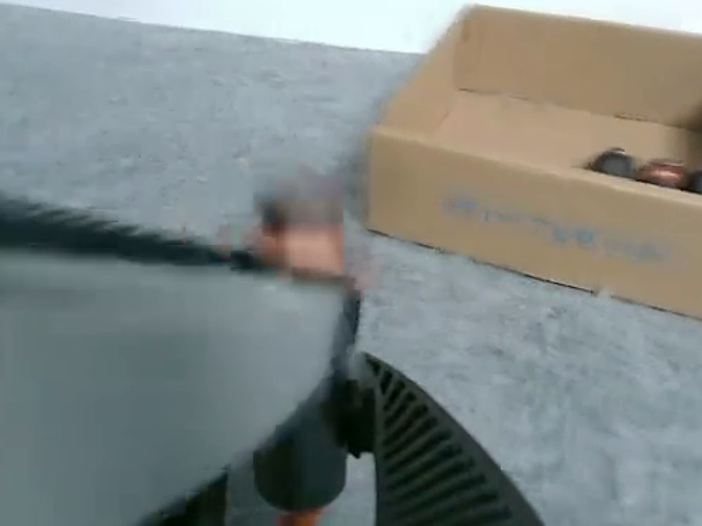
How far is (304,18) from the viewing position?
17.46 inches

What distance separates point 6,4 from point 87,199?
315 mm

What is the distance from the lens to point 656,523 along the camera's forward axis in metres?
0.186

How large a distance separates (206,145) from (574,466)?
243 mm

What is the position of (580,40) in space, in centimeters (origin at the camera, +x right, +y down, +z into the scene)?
(12.3, -12.0, 34.2)

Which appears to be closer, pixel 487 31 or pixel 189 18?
pixel 487 31

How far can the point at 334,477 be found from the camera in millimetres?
120

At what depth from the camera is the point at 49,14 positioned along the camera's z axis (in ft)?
1.617

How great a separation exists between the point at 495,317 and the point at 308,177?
0.124m

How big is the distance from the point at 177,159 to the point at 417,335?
17.0cm

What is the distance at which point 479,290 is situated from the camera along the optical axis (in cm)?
25.8

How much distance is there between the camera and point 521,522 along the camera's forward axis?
82mm

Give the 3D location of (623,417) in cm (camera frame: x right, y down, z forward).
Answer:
(9.0, 5.1, 21.3)

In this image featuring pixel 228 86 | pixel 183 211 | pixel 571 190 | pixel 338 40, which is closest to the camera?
pixel 571 190

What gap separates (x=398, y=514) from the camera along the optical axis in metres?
0.086

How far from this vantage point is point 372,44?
1.440 ft

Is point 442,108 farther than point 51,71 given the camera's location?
No
